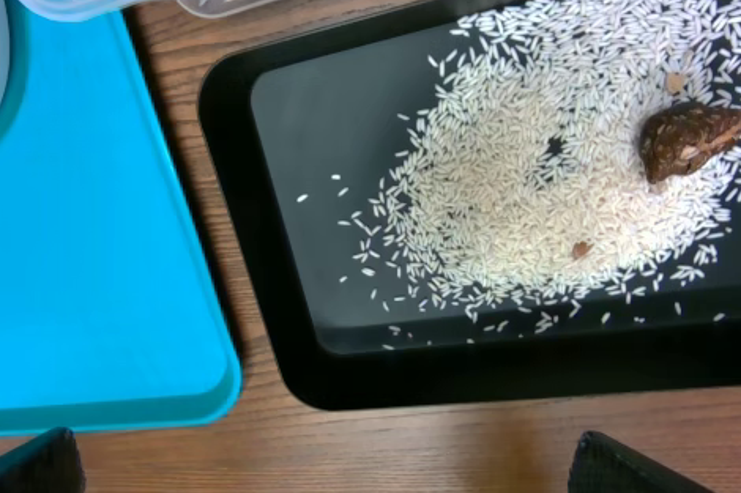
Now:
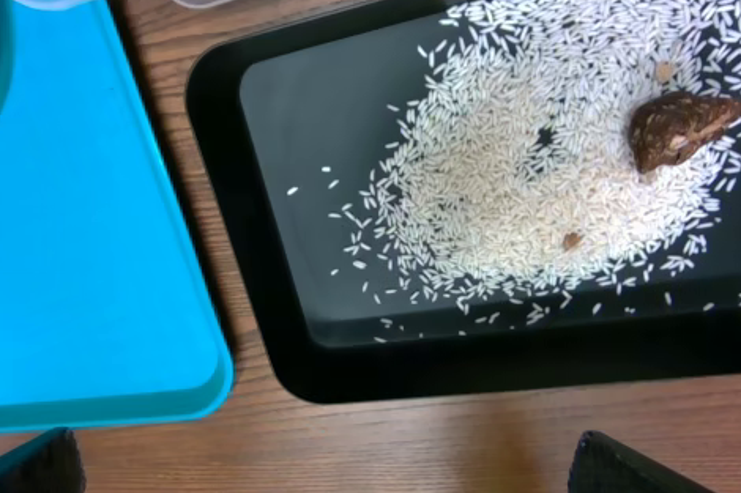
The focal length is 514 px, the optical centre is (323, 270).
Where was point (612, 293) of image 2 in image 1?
[621, 303]
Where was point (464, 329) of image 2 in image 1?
[472, 337]
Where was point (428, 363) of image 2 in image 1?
[435, 370]
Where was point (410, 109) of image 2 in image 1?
[420, 118]
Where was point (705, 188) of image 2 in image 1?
[715, 198]
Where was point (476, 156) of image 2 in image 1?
[486, 165]
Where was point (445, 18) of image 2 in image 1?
[455, 28]
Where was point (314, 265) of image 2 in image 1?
[323, 272]
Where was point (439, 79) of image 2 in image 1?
[449, 88]
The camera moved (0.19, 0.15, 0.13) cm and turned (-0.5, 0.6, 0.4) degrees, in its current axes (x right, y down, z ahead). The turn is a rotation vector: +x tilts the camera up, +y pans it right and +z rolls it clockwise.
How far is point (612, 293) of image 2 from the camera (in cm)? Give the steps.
Same point in image 1: (621, 303)
Lens distortion: small
Without the rotation = (621, 303) rotated by (0.5, -0.6, -0.4) degrees = (614, 296)
Disparity in y = 296 − 293 = 3 px, too small to triangulate
Depth ≈ 26.1 cm
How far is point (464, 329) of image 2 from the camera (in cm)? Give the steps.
Same point in image 1: (472, 337)
Lens distortion: small
Without the rotation = (472, 337) rotated by (0.5, -0.6, -0.4) degrees = (466, 331)
Disparity in x = 466 − 464 = 2 px, too small to triangulate
Depth ≈ 28.8 cm
